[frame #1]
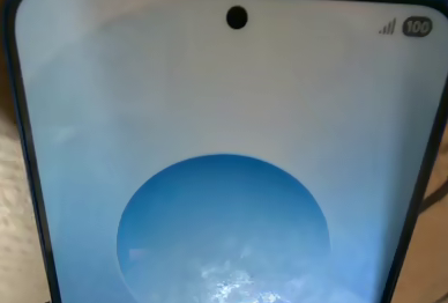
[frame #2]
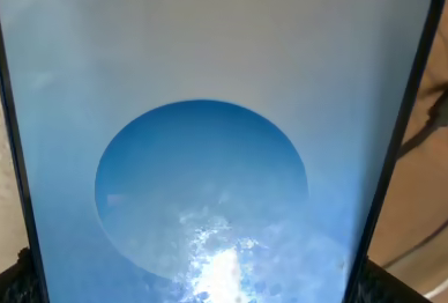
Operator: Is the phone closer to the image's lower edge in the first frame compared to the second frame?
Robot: yes
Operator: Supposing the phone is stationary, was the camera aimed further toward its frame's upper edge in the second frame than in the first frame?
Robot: no
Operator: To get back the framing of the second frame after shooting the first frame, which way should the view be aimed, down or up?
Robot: down
